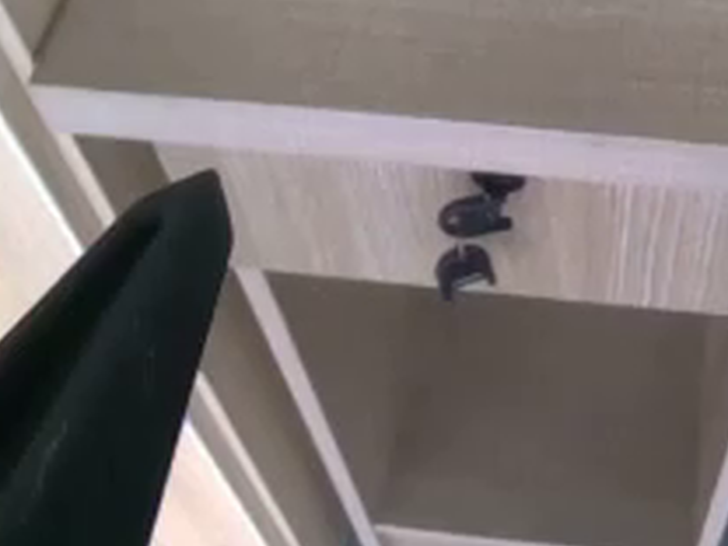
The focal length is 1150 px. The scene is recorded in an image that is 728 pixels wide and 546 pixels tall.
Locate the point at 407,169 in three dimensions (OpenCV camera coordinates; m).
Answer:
(0.018, -0.038, 0.438)

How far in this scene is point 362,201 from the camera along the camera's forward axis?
46.5cm

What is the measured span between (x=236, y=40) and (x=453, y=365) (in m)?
0.558

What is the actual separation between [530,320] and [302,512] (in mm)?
261

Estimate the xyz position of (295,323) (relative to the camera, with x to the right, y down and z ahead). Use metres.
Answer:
(-0.032, 0.027, 0.631)

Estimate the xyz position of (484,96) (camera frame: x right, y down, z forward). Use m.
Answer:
(0.044, -0.061, 0.404)

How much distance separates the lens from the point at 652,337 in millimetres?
954

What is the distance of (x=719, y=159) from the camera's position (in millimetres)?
384

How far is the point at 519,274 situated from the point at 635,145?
0.116 m

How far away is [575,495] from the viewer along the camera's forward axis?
0.875 metres

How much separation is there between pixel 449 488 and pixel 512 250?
45.4 centimetres

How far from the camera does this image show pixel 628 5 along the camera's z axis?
0.420 m

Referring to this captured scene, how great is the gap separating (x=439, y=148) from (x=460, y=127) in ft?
0.045

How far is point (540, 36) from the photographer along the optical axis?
1.364 feet

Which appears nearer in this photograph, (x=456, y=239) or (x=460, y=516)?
(x=456, y=239)

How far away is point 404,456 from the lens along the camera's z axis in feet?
2.989

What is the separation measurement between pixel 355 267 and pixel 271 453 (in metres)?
0.273

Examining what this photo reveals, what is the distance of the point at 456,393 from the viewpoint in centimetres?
93.7

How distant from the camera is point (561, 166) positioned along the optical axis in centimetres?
40.2
